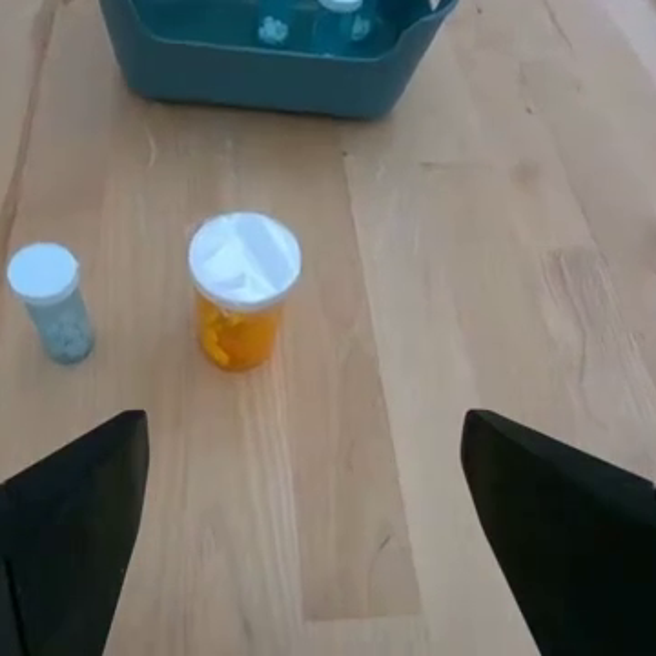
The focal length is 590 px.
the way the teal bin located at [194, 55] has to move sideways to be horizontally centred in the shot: right.
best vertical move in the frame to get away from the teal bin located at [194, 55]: down
